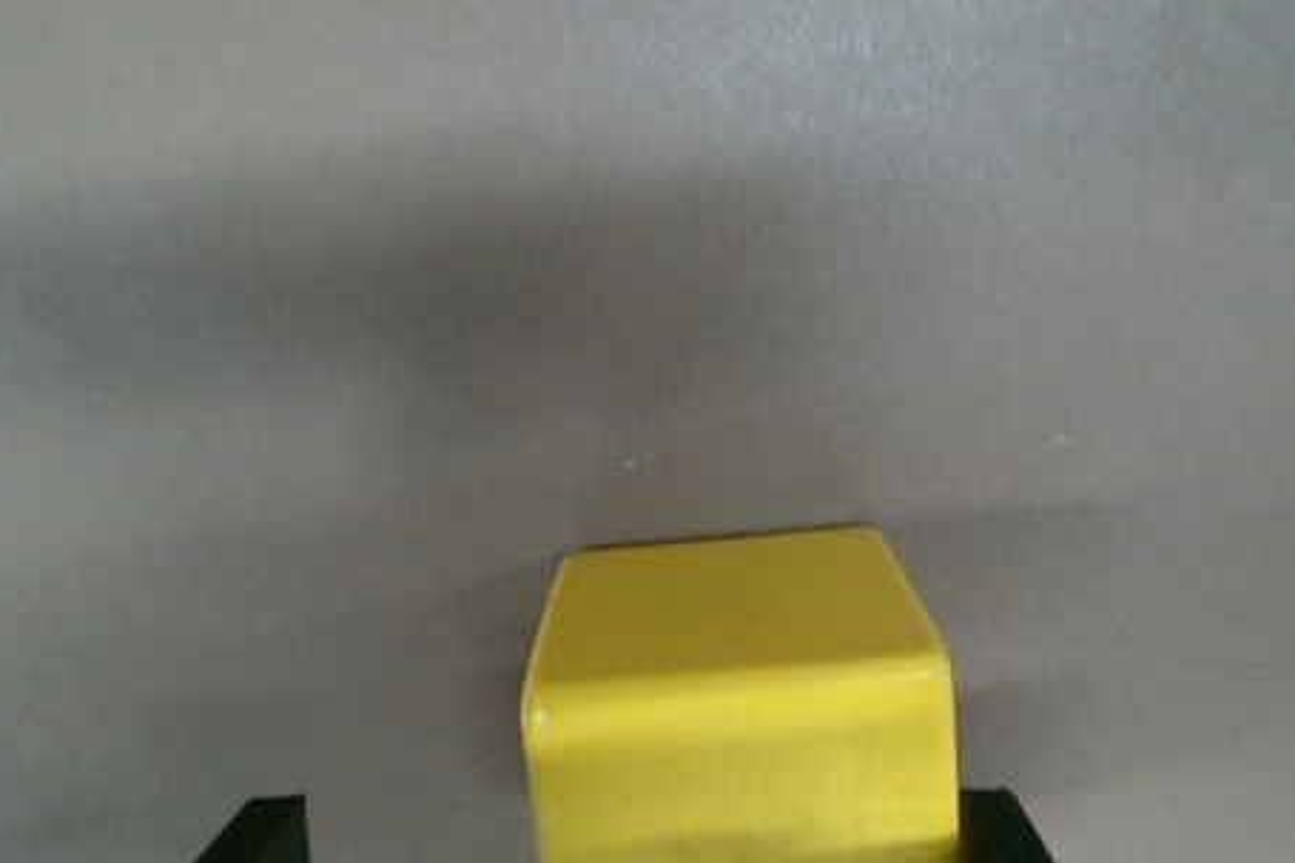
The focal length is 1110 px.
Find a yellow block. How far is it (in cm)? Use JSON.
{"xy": [735, 699], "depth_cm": 12.7}
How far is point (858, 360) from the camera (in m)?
0.16
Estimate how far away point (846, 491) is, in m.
0.17
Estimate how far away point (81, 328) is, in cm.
15.9
